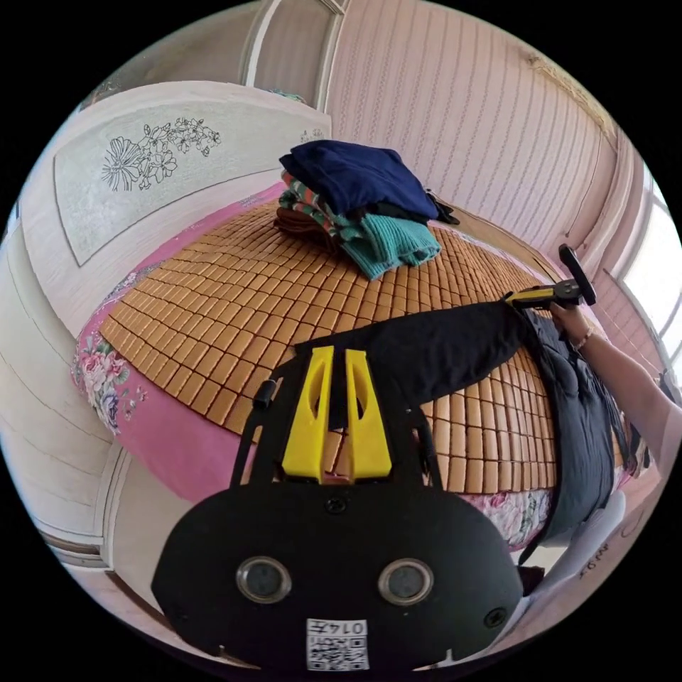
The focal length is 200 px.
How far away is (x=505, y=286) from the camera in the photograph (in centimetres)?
50.9

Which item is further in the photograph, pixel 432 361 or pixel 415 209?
pixel 415 209

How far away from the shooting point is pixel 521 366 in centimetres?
30.3

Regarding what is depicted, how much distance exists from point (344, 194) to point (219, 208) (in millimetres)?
613

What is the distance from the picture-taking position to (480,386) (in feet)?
0.871

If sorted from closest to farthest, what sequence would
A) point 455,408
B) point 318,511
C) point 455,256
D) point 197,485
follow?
1. point 318,511
2. point 197,485
3. point 455,408
4. point 455,256

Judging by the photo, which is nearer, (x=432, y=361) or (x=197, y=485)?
(x=197, y=485)

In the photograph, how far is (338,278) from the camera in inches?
14.66

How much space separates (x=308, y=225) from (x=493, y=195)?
2019 mm

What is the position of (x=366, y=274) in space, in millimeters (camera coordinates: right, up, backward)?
(44, 148, -387)

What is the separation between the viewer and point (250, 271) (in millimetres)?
352

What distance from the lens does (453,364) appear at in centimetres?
27.1

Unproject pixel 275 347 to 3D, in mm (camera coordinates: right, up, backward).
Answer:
(-95, 1, -262)

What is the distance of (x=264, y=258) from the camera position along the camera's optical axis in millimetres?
385

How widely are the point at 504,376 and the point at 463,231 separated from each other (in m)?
0.922

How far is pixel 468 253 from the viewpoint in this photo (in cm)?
60.8

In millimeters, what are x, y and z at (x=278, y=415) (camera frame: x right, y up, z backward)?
(-27, -28, -77)

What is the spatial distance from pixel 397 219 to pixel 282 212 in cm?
29.3

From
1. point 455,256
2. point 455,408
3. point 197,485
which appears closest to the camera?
point 197,485

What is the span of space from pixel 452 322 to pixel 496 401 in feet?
0.510

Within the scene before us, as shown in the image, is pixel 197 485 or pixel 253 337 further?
pixel 253 337

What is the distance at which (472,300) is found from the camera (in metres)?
0.407

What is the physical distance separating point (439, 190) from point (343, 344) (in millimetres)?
2018
